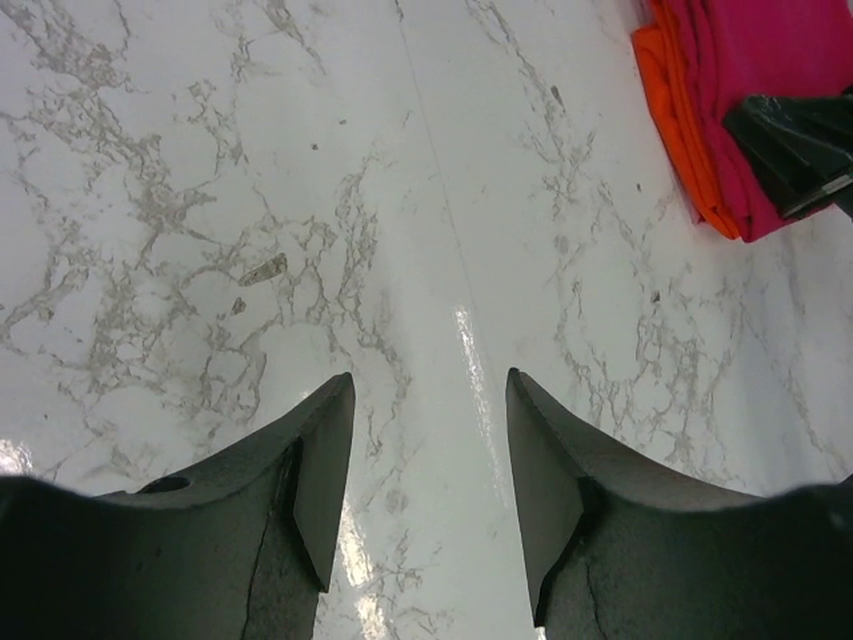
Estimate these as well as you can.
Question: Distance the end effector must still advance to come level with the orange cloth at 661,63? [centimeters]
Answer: For the fingertips to be even with the orange cloth at 661,63, the arm must advance 32.8 cm.

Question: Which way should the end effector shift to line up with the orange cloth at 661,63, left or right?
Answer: To bring the tool in line with the orange cloth at 661,63, nudge it right.

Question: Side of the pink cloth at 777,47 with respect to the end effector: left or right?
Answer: The side of the gripper that the pink cloth at 777,47 is on is the right.

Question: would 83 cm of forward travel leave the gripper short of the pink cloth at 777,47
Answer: no

